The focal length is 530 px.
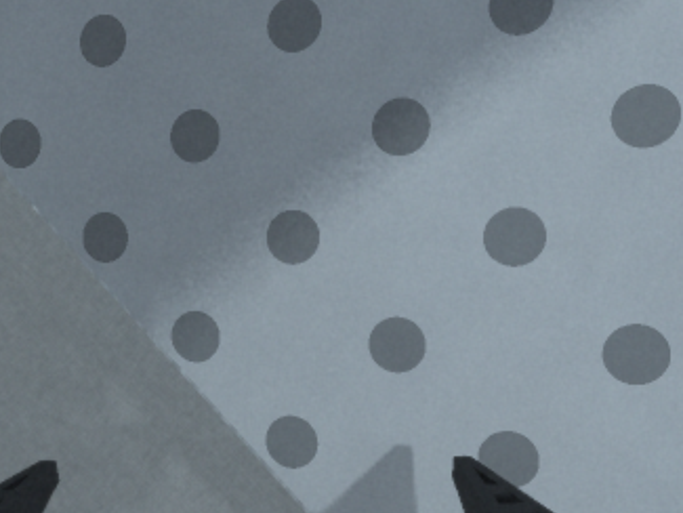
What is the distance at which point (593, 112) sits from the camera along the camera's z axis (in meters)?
0.129

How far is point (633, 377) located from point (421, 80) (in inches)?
3.40

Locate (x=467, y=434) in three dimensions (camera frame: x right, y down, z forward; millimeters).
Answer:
(31, 44, 132)

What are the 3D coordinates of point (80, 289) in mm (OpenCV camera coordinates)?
(-462, 58, 892)

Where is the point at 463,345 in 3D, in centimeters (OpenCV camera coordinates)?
(3.0, 2.2, 13.2)

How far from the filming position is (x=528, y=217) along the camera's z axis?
131 millimetres

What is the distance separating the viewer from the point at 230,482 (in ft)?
2.811

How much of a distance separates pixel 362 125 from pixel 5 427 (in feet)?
3.469

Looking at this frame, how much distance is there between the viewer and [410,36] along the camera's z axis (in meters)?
0.134

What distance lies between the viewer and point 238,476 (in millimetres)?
855

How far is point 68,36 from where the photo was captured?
0.479ft

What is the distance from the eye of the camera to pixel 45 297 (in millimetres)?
900

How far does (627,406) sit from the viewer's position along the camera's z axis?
12.8 centimetres

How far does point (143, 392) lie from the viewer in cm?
87.6
